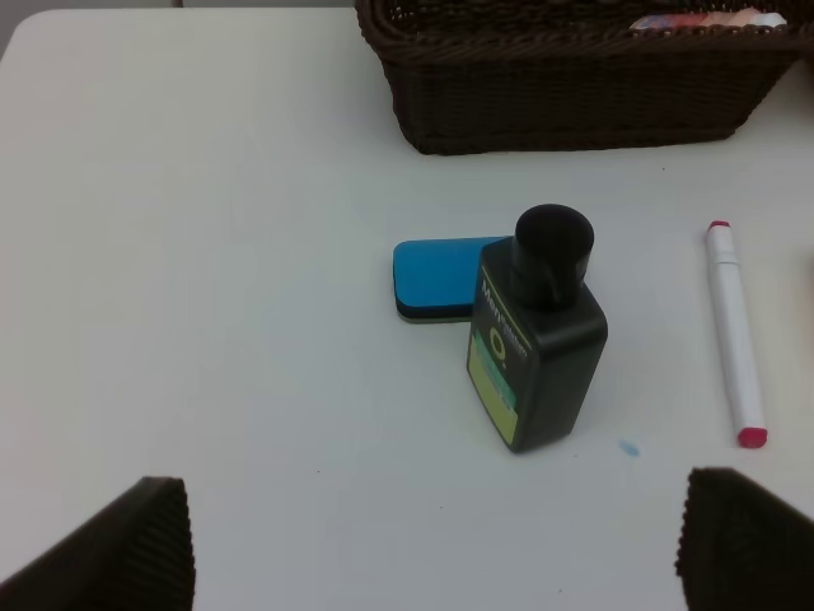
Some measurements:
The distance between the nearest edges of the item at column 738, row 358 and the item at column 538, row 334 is 3.5 in.
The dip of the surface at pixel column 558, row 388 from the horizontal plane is 90°.
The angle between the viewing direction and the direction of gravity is 36°.
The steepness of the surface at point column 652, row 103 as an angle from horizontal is 80°.
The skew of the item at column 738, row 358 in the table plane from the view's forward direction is 4°.
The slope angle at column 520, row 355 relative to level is 90°.
